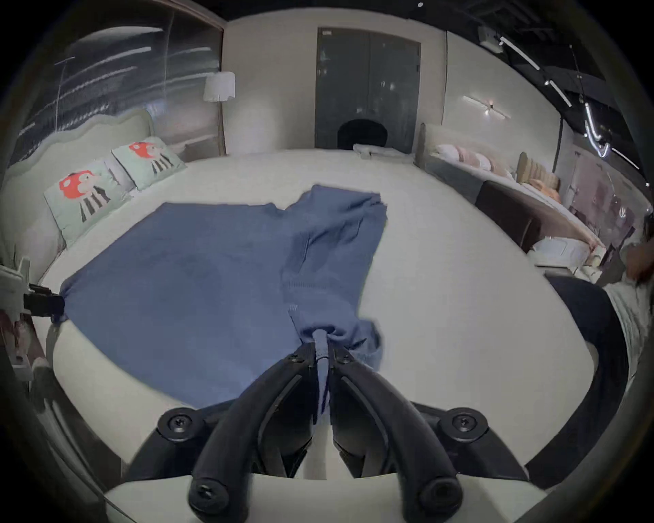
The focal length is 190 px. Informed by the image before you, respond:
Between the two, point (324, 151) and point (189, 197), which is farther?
point (324, 151)

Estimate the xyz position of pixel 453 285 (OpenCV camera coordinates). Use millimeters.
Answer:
(168, 30, 220)

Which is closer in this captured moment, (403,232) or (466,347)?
(466,347)

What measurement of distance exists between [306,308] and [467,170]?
2161 millimetres

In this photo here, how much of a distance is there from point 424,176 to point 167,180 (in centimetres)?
127.5

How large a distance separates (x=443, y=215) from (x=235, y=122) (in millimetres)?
3009

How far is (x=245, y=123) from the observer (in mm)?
2129

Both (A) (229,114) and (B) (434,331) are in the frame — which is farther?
(A) (229,114)

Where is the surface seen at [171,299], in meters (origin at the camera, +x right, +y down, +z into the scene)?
(-0.186, 0.044, 0.180)

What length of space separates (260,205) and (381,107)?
282.2cm

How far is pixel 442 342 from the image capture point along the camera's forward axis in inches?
6.32

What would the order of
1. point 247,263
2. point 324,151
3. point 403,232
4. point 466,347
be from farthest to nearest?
point 324,151 > point 403,232 > point 247,263 > point 466,347

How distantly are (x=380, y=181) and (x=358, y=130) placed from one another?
1484 millimetres

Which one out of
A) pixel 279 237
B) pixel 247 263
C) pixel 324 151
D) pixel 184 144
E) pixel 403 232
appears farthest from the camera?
pixel 184 144

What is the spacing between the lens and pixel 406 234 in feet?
1.017

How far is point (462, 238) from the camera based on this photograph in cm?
31.7

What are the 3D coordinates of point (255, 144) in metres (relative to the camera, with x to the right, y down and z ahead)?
(-1.031, -1.708, 2.343)

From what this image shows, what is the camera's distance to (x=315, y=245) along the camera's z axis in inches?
10.38

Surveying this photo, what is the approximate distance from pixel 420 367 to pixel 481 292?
0.156 metres

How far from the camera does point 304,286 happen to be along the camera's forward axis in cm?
20.9

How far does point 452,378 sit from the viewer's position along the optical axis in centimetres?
13.1

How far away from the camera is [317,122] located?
222.6cm

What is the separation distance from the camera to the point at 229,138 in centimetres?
223.4
